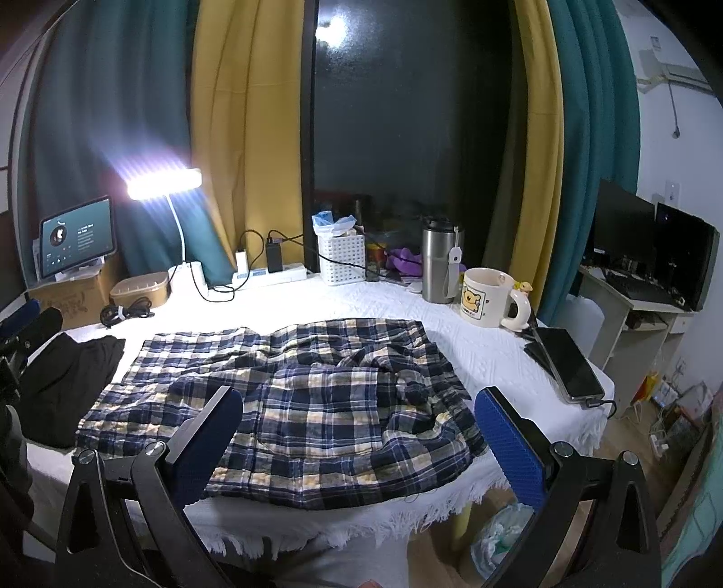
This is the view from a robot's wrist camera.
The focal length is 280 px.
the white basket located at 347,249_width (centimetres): 10
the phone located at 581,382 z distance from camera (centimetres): 29
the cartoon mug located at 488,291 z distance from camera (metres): 0.43
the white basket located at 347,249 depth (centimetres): 61
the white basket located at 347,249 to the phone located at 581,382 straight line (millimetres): 524
